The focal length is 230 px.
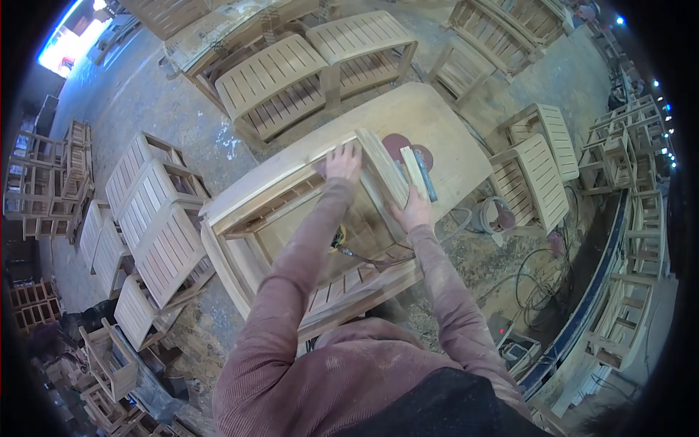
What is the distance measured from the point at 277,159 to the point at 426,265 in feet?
2.219

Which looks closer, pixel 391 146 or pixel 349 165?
pixel 349 165

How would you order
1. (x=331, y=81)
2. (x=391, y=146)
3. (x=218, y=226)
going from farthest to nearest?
1. (x=331, y=81)
2. (x=391, y=146)
3. (x=218, y=226)

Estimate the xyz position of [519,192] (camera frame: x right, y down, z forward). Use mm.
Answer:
(1146, -184, 1107)

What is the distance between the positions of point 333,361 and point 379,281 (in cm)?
29.4

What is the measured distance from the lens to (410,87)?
81.0 centimetres

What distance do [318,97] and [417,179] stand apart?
2.555 feet

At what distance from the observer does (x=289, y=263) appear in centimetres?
34.0

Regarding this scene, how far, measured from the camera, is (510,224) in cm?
104.8

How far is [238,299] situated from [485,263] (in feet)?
4.595

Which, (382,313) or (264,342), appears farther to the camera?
(382,313)

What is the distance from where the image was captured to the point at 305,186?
740 mm

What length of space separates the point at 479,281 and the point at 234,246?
1418 mm

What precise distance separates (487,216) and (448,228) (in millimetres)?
253

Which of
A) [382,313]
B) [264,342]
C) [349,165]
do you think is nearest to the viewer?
[264,342]

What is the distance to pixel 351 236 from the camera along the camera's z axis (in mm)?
793

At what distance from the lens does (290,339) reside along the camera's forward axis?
0.238 metres

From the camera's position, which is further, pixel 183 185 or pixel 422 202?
pixel 183 185

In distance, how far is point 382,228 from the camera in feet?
2.587

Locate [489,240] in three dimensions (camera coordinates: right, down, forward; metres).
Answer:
(0.971, 0.129, 1.246)

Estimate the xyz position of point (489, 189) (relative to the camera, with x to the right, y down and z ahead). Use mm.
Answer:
(918, -193, 1175)

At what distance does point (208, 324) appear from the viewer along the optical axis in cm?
126.8

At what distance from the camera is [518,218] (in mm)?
1138
